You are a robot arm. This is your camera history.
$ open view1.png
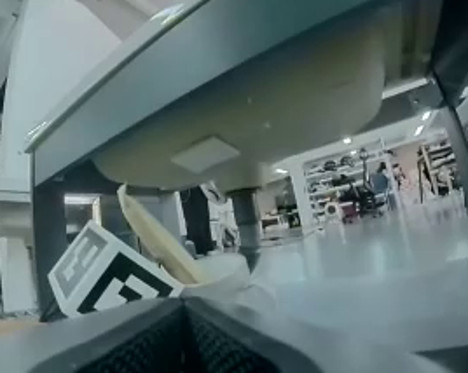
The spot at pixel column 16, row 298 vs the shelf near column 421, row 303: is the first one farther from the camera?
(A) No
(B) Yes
(B)
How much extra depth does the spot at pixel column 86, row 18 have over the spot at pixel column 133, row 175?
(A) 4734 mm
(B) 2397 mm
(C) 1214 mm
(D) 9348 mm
(B)
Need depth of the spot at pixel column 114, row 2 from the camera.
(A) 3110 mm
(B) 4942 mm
(B)
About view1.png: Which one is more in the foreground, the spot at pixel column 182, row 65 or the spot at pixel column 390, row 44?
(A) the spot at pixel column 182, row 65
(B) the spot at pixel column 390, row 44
(A)
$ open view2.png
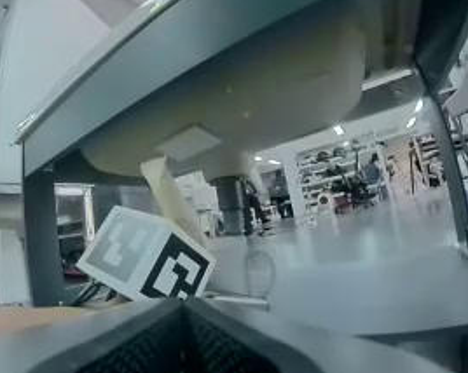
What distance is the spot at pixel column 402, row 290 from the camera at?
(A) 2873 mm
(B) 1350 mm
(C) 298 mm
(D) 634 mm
(C)
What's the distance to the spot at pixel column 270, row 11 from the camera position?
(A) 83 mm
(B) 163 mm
(B)
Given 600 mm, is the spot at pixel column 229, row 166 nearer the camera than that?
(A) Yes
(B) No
(A)
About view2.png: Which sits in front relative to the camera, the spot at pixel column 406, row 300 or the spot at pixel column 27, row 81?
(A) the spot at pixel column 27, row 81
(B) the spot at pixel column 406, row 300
(B)
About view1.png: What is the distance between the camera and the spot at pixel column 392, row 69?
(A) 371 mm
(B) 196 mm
(A)
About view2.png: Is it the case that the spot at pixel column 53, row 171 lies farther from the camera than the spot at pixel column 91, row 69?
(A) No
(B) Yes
(B)
